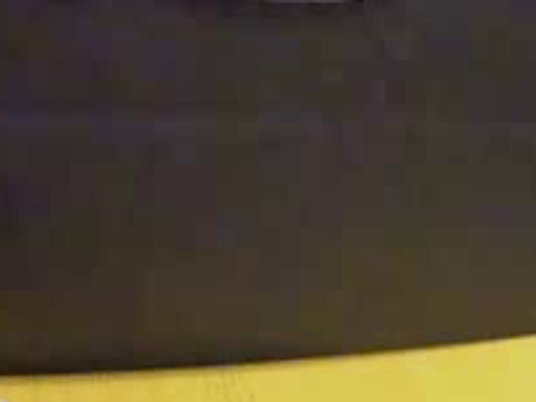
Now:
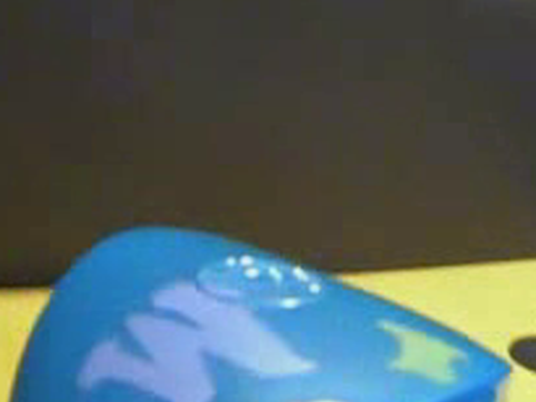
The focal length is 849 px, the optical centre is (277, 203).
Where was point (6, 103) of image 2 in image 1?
[231, 246]
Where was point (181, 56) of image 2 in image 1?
[360, 205]
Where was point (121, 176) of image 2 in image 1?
[316, 288]
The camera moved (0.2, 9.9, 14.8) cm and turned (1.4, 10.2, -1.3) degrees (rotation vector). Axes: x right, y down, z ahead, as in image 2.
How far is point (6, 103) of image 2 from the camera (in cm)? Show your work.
Same point in image 1: (231, 246)
Lens distortion: too large to triangulate
Estimated depth ≈ 39.7 cm
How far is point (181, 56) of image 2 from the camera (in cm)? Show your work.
Same point in image 1: (360, 205)
Lens distortion: too large to triangulate
Estimated depth ≈ 41.6 cm
